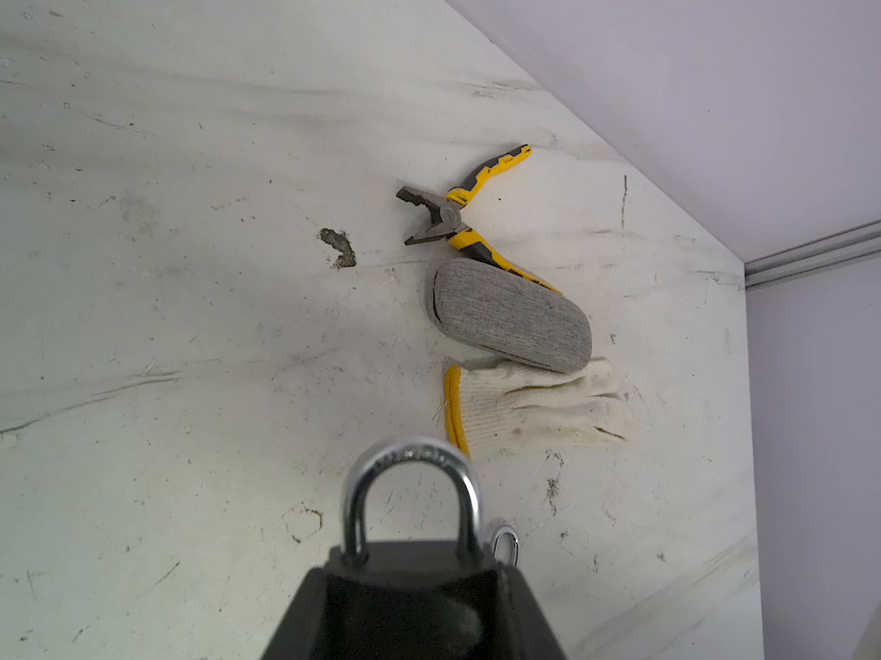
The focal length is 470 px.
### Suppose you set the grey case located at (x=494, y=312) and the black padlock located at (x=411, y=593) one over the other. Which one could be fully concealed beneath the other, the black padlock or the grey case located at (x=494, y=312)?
The black padlock

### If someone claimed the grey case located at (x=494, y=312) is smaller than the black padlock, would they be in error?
Yes

